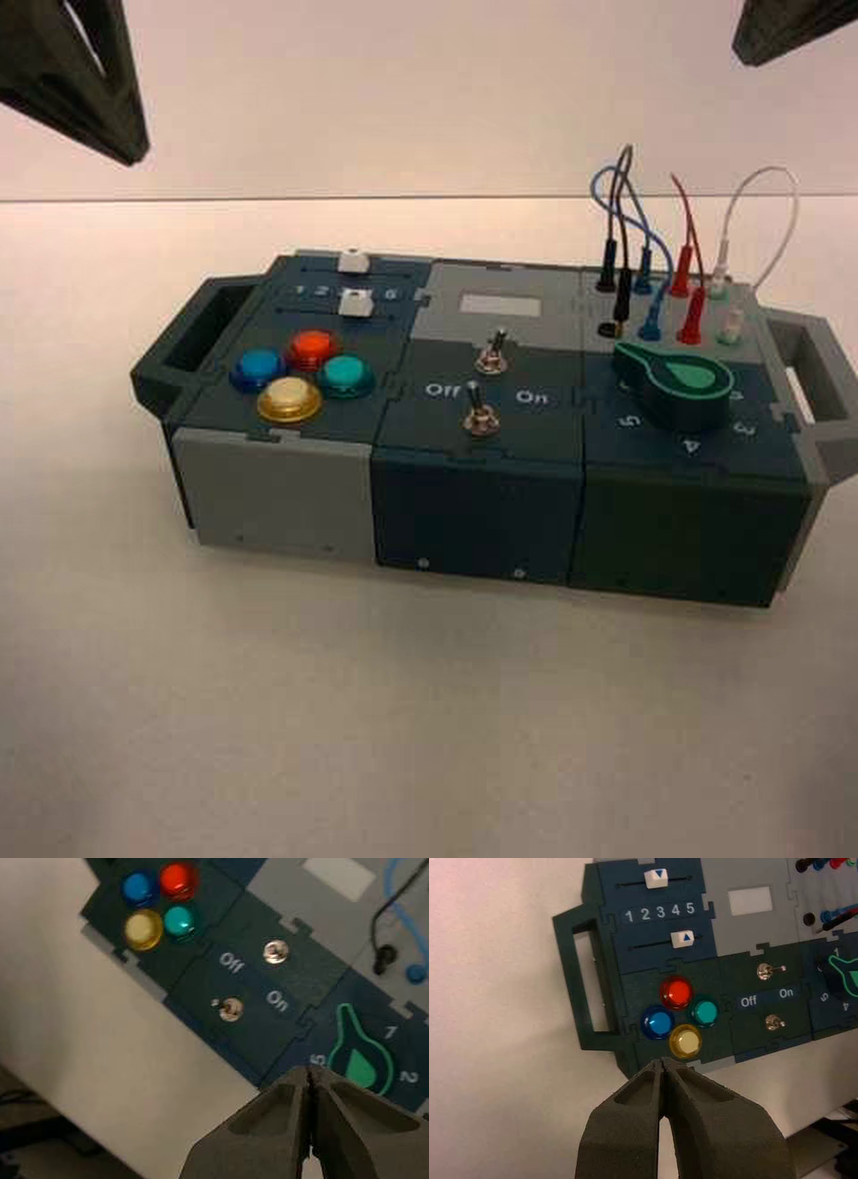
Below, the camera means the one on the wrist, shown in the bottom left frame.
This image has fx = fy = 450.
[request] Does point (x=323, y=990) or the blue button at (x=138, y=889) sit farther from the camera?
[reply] The blue button at (x=138, y=889).
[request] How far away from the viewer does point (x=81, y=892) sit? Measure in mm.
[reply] ~501 mm.
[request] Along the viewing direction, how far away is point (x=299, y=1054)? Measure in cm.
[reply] ~31.1 cm.
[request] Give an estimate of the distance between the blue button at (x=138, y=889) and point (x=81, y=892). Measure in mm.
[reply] ~168 mm.
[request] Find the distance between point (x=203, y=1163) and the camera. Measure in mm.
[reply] ~79 mm.
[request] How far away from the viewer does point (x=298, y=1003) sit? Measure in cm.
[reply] ~31.3 cm.
